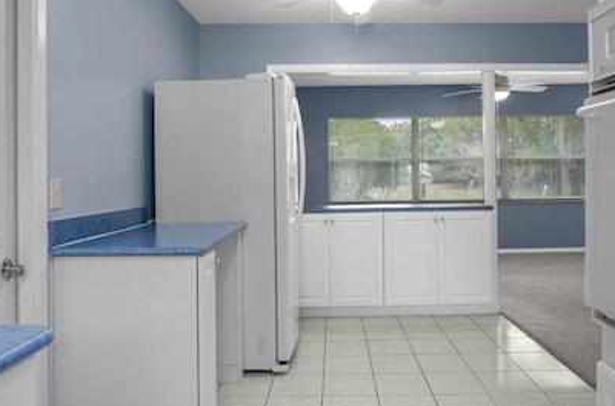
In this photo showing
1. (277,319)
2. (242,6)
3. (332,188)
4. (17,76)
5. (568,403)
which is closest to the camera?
(17,76)

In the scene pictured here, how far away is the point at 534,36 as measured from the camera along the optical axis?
443 centimetres

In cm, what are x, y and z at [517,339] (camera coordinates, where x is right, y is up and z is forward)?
(152, -98, 382)

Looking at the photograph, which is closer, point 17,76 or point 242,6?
point 17,76

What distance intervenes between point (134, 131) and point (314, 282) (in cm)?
208

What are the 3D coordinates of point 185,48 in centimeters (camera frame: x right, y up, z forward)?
(-96, 122, 399)

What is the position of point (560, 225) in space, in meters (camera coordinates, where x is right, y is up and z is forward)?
(3.67, -0.31, 7.53)

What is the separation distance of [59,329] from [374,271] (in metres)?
2.76

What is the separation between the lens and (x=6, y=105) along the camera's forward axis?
76.7 inches

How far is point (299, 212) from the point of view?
365 centimetres

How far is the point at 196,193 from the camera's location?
322 cm

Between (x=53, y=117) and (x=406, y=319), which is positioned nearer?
(x=53, y=117)

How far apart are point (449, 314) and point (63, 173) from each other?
10.9 ft

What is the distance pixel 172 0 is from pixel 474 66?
8.35ft

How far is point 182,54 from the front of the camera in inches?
154

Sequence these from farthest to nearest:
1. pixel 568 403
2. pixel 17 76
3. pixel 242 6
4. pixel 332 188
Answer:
pixel 332 188, pixel 242 6, pixel 568 403, pixel 17 76

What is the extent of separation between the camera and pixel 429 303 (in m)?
4.44

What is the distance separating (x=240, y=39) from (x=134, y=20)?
4.80ft

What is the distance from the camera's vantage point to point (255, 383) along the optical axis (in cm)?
314

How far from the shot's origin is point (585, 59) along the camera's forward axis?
14.8 feet

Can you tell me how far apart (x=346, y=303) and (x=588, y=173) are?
3269mm

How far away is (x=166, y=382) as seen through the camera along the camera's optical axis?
2179 millimetres
